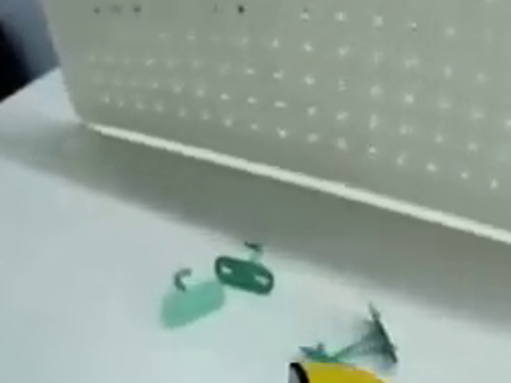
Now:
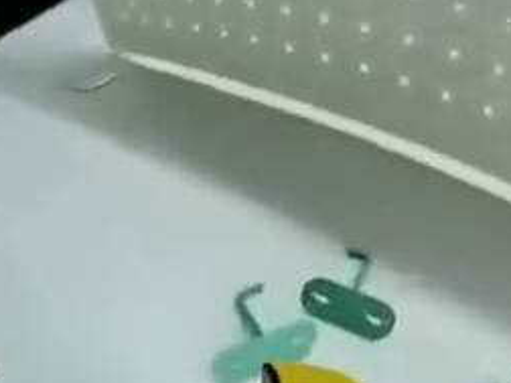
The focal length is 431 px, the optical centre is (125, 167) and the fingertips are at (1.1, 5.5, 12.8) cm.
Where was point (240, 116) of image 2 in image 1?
[186, 169]
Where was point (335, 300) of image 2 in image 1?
[236, 270]
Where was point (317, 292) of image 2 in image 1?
[224, 266]
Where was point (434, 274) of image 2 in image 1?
[318, 254]
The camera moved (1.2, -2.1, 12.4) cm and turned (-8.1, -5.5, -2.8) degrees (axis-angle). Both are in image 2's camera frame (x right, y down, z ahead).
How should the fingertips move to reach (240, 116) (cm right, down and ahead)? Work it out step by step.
Match in image 1: (186, 169)
Lens distortion: too large to triangulate
Depth ≈ 28.7 cm
Right of the camera ≈ 7.9 cm
Down from the camera ≈ -3.5 cm
Offset = (right, down, depth) - fingertips = (7.9, -3.5, 28.7) - (1.1, 5.5, 12.8) = (6.8, -9.0, 15.9) cm
Would closing now pinch that exact spot? no
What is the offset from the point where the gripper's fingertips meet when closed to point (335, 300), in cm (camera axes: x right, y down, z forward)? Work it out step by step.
Match in image 1: (236, 270)
Lens distortion: too large to triangulate
Depth ≈ 16.3 cm
Right of the camera ≈ 9.0 cm
Down from the camera ≈ 5.7 cm
Offset = (right, down, depth) - fingertips = (9.0, 5.7, 16.3) - (1.1, 5.5, 12.8) = (7.9, 0.2, 3.5) cm
Would closing now pinch that exact spot? no
